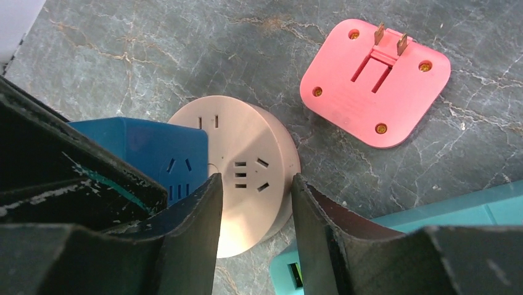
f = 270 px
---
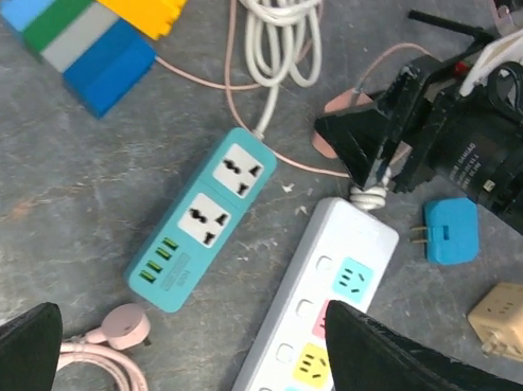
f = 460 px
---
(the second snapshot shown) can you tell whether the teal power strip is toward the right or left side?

left

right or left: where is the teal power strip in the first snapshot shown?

right

